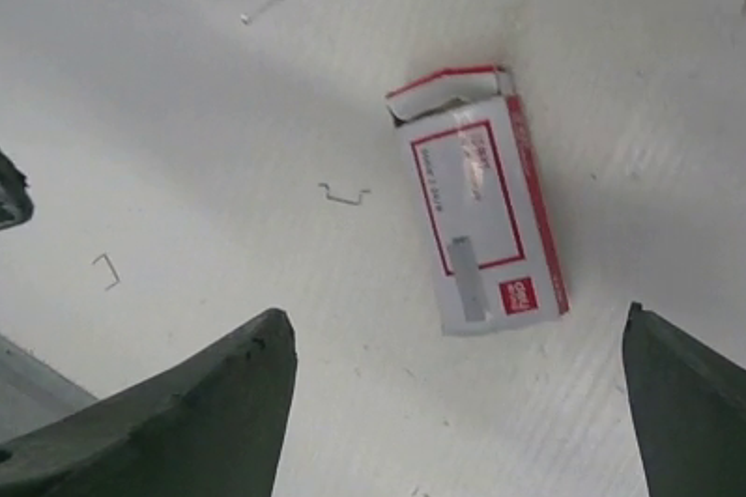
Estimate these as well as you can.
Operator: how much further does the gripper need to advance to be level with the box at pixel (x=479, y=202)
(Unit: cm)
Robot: 6.7
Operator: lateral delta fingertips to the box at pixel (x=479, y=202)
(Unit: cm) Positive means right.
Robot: +0.5
